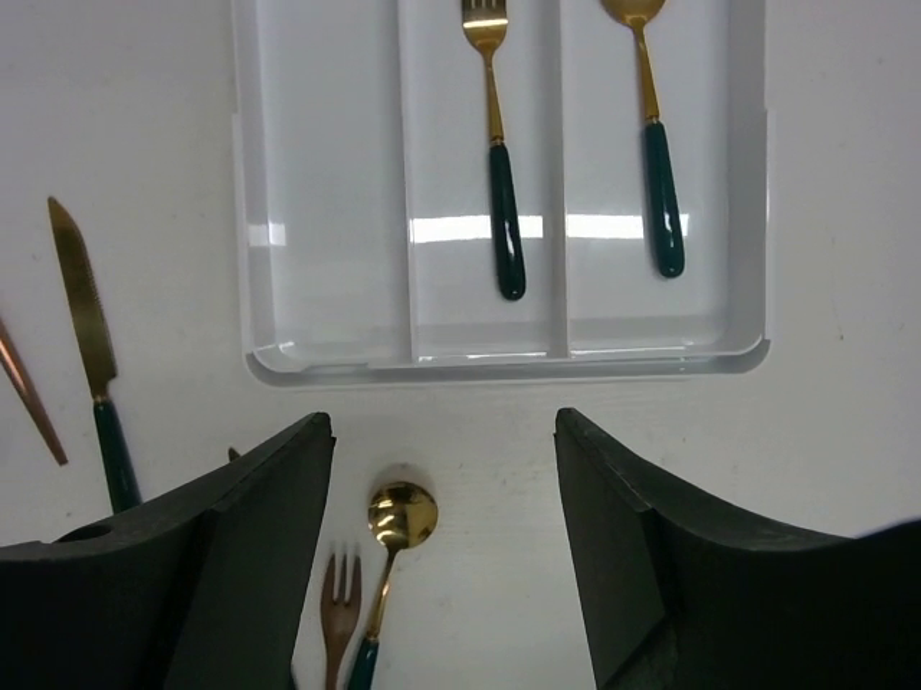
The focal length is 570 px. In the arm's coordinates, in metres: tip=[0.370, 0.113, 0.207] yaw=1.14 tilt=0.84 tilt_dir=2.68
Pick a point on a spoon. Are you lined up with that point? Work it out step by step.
Spoon: pixel (655, 144)
Where the gripper would land if it went straight down: (445, 373)
Offset right in the image ≈ 0.117 m
Offset up in the image ≈ 0.125 m
Image right, in the arm's axes = (cos(yaw), sin(yaw)) = (cos(1.14), sin(1.14)) = (0.418, 0.909)
Image up, in the arm's axes = (-sin(yaw), cos(yaw)) = (-0.909, 0.418)
Move = offset right · image right + offset up · image up = 0.117 · (0.418, 0.909) + 0.125 · (-0.909, 0.418) = (-0.065, 0.159) m
New position = tip + move = (0.370, 0.113) + (-0.065, 0.159) = (0.305, 0.272) m
Length of the move = √((-0.065)² + 0.159²) = 0.172 m
Lined up (within 0.02 m)? 0.172 ≥ 0.02, so no
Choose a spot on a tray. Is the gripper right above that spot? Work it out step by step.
Tray: pixel (504, 364)
Where the gripper would land if it went straight down: (445, 373)
Offset right in the image ≈ 0.034 m
Offset up in the image ≈ 0.005 m
Image right, in the arm's axes = (cos(yaw), sin(yaw)) = (cos(1.14), sin(1.14)) = (0.418, 0.909)
Image up, in the arm's axes = (-sin(yaw), cos(yaw)) = (-0.909, 0.418)
Move = offset right · image right + offset up · image up = 0.034 · (0.418, 0.909) + 0.005 · (-0.909, 0.418) = (0.010, 0.033) m
New position = tip + move = (0.370, 0.113) + (0.010, 0.033) = (0.380, 0.146) m
Length of the move = √(0.010² + 0.033²) = 0.034 m
Lined up (within 0.02 m)? 0.034 ≥ 0.02, so no
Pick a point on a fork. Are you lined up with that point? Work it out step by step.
Fork: pixel (497, 160)
Where the gripper would land if it went straight down: (445, 373)
Offset right in the image ≈ 0.030 m
Offset up in the image ≈ 0.116 m
Image right, in the arm's axes = (cos(yaw), sin(yaw)) = (cos(1.14), sin(1.14)) = (0.418, 0.909)
Image up, in the arm's axes = (-sin(yaw), cos(yaw)) = (-0.909, 0.418)
Move = offset right · image right + offset up · image up = 0.030 · (0.418, 0.909) + 0.116 · (-0.909, 0.418) = (-0.093, 0.076) m
New position = tip + move = (0.370, 0.113) + (-0.093, 0.076) = (0.277, 0.189) m
Length of the move = √((-0.093)² + 0.076²) = 0.120 m
Lined up (within 0.02 m)? 0.120 ≥ 0.02, so no
